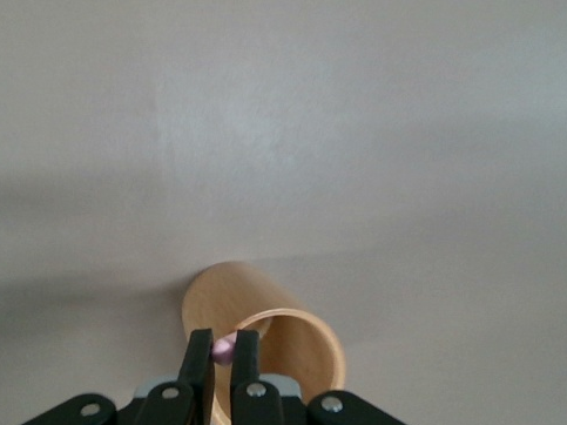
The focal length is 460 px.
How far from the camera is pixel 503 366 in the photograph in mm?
460

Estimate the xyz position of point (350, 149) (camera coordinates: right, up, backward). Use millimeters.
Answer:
(56, 53, -385)

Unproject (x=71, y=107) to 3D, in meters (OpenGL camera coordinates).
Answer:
(-0.154, 0.076, -0.316)

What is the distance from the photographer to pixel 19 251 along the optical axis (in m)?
0.317

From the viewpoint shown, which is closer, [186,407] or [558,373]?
[186,407]

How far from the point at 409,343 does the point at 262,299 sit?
0.689 feet

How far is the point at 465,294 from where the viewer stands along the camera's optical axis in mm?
437

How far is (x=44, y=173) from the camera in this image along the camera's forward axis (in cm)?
31.6

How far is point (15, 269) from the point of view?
1.045 ft

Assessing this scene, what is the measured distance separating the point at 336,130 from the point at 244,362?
0.273 metres

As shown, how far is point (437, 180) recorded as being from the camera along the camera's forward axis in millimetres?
414

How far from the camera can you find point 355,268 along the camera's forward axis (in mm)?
399

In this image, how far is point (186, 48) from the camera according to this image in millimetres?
335

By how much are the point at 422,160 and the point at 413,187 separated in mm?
25

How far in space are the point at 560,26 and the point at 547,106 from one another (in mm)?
76

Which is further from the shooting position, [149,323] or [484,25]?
[484,25]

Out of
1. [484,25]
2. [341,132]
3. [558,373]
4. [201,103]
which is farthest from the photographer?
[558,373]

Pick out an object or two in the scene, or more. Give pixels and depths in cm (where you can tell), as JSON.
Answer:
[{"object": "orange-brown cup", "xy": [289, 344], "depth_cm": 31.8}, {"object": "pale pink chopstick", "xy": [224, 349]}]
